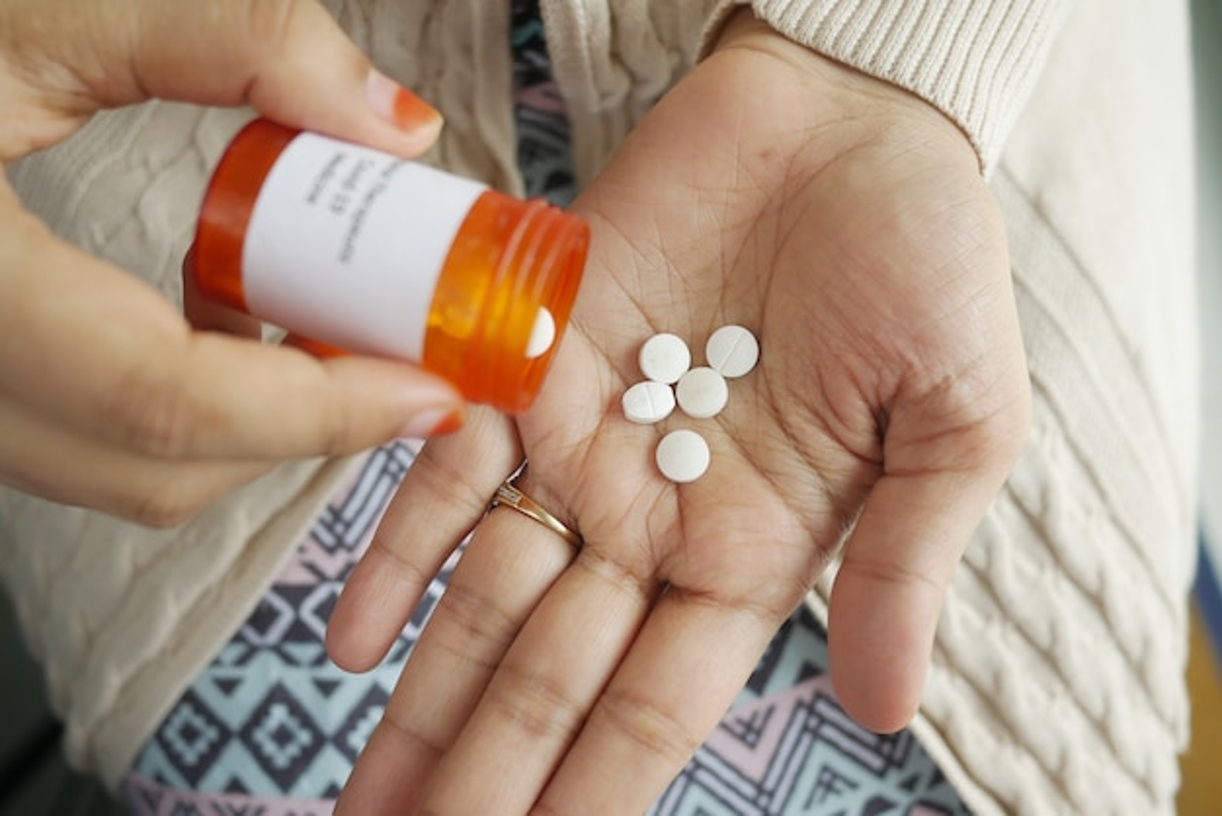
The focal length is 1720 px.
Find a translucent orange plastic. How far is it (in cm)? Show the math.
Pixel: (465, 291)
Endpoints: (203, 202), (567, 319)
Size in the image = √((567 − 203)² + (319 − 202)²) = 382 px
Physical size ≈ 6.5 cm
Distance = focal length × physical size ÷ size in the image = 1720 × 6.5 ÷ 382 = 29.3 cm
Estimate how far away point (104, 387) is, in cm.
27.0
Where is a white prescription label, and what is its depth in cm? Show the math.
Pixel: (352, 244)
Endpoints: (243, 285), (485, 188)
Size in the image = √((485 − 243)² + (285 − 188)²) = 261 px
Physical size ≈ 4.4 cm
Distance = focal length × physical size ÷ size in the image = 1720 × 4.4 ÷ 261 = 29.0 cm
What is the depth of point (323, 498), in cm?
37.4
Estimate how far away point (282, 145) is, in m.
0.300
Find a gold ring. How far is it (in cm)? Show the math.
Pixel: (531, 510)
Endpoints: (496, 489), (580, 541)
Size in the image = √((580 − 496)² + (541 − 489)²) = 99 px
Physical size ≈ 2.0 cm
Distance = focal length × physical size ÷ size in the image = 1720 × 2.0 ÷ 99 = 34.7 cm
